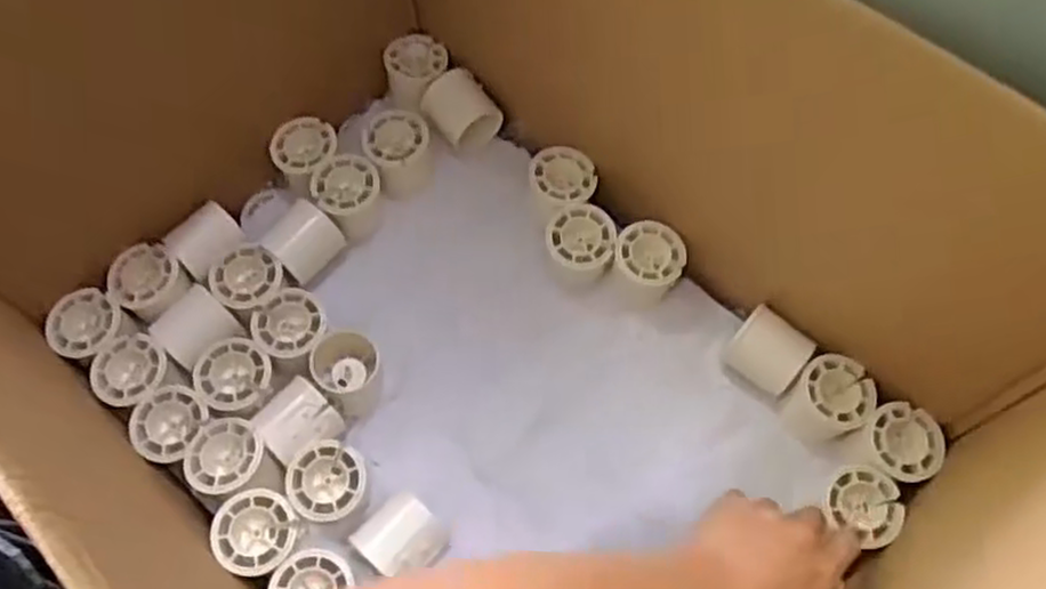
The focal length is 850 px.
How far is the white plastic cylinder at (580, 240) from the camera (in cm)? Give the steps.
Edge pixels: (580, 203), (580, 289)
Actual span ≈ 7.0 cm
Apparent span = 289 − 203 = 86 px
Distance = focal length × actual span / apparent span = 850 × 7.0 / 86 = 69.2 cm
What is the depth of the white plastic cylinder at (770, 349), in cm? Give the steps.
Edge pixels: (737, 329), (797, 376)
Actual span ≈ 5.8 cm
Apparent span = √((797 − 737)² + (376 − 329)²) = 76 px
Distance = focal length × actual span / apparent span = 850 × 5.8 / 76 = 64.9 cm
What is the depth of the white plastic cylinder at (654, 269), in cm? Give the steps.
Edge pixels: (648, 220), (648, 307)
Actual span ≈ 7.1 cm
Apparent span = 307 − 220 = 87 px
Distance = focal length × actual span / apparent span = 850 × 7.1 / 87 = 69.4 cm
